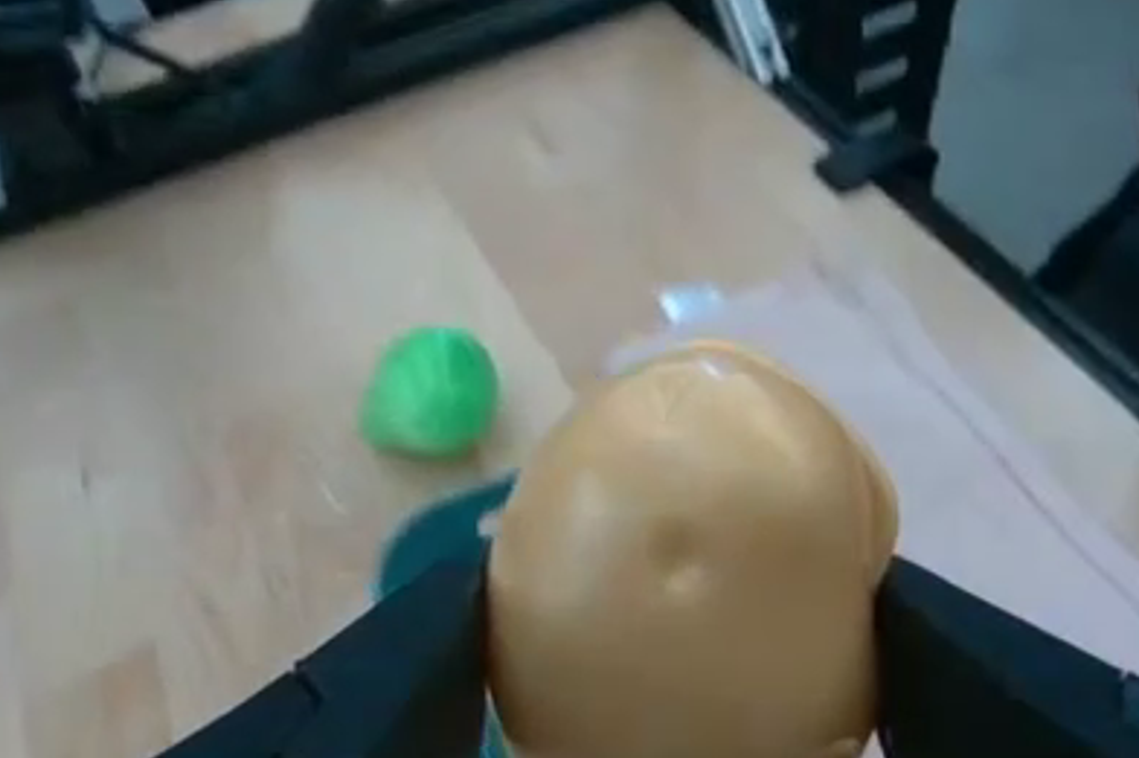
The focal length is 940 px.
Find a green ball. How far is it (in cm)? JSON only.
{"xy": [431, 399], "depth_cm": 35.9}
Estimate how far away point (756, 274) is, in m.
0.441
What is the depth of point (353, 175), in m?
0.521
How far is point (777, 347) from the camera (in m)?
0.392
